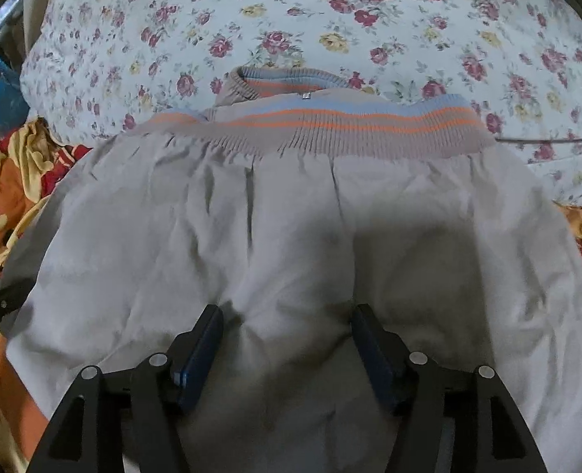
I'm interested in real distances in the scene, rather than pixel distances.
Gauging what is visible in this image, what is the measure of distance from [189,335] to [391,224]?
0.344 ft

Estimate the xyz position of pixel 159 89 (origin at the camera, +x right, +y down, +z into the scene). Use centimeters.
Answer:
(-15.7, -17.8, 23.8)

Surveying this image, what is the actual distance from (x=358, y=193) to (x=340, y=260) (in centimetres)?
4.2

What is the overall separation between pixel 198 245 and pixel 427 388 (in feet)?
0.378

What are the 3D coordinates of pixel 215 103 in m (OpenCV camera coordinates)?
(-0.073, -0.131, 0.216)

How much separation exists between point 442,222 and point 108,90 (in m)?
0.428

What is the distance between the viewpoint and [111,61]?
9.43 inches

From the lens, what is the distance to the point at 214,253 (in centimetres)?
12.1

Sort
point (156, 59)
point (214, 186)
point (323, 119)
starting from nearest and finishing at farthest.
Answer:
point (214, 186), point (323, 119), point (156, 59)

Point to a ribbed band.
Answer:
(321, 126)

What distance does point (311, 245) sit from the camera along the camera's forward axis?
0.116 metres

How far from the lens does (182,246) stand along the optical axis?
120 millimetres

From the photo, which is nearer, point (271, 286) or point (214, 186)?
point (271, 286)

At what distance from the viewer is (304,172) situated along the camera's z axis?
14.5 centimetres

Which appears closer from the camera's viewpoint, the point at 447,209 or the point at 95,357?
the point at 95,357

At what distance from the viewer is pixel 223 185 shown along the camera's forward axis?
0.465 ft

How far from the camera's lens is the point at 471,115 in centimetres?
13.9

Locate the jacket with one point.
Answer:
[280,217]

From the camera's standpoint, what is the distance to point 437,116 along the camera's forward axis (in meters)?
0.149
